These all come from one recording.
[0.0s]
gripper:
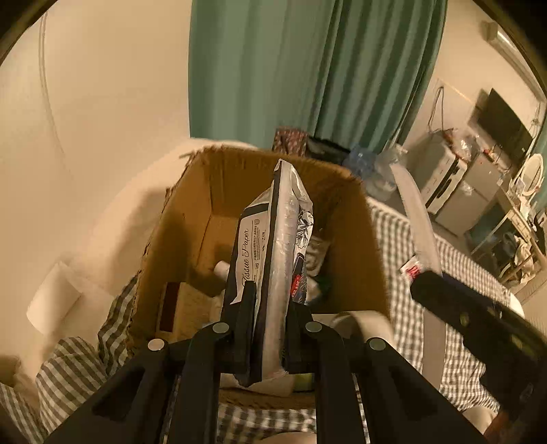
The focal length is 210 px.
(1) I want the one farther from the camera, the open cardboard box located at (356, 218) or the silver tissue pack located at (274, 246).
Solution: the open cardboard box
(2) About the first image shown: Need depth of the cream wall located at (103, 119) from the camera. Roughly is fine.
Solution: 0.24 meters
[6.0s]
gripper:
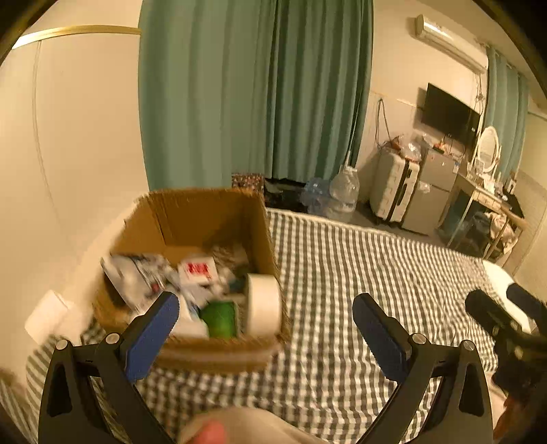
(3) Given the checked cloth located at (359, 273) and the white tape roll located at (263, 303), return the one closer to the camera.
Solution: the white tape roll
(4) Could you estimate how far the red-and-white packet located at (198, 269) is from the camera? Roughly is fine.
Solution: 0.32 meters
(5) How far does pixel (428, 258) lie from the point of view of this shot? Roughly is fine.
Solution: 0.45 meters
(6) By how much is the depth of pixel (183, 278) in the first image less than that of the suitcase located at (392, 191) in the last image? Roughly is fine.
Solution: 1.19 meters
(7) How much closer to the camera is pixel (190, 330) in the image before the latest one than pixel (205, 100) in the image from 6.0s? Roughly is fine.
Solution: 0.61 meters
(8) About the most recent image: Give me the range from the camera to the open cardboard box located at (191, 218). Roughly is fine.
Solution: 0.39 meters
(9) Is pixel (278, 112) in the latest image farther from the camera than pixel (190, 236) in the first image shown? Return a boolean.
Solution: true
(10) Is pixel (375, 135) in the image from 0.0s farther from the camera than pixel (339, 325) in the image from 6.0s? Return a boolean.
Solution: true
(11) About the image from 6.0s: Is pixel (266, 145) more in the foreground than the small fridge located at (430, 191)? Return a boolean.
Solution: false
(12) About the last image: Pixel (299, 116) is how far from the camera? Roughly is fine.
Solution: 1.72 meters
